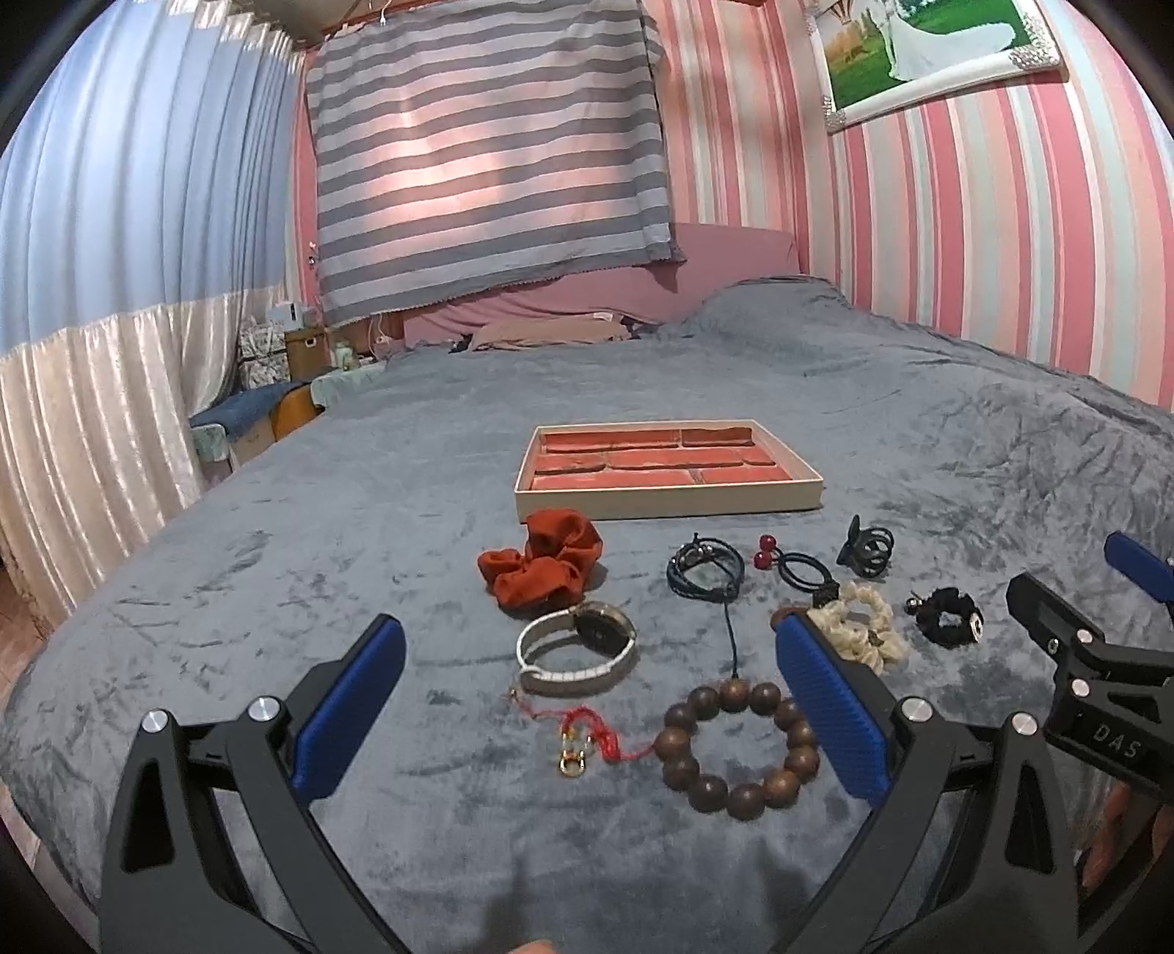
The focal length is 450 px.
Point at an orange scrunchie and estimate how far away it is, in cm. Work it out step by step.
Position in the image: (564, 544)
Opposite edges: (499, 602), (595, 527)
Span in the image = sqrt((595 - 499)^2 + (602 - 527)^2) = 122 px
Actual span: about 9.5 cm
Depth = focal length * actual span / span in the image = 450 * 9.5 / 122 = 35.0 cm
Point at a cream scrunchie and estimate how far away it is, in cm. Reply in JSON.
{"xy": [874, 643], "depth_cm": 24.9}
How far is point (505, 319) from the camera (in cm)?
198.5
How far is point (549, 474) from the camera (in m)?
0.575
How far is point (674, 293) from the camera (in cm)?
198.5
